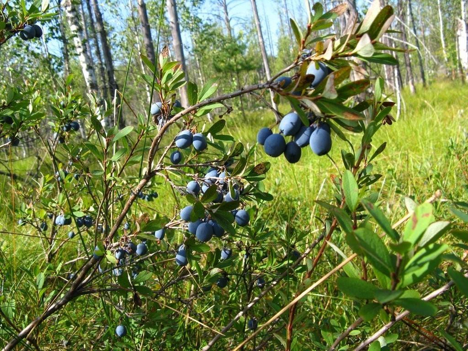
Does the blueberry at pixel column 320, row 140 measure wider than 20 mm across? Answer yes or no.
No
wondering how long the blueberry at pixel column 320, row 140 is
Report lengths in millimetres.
13
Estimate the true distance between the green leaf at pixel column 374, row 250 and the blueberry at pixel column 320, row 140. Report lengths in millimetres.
50
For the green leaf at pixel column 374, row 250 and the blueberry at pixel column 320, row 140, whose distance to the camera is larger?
blueberry
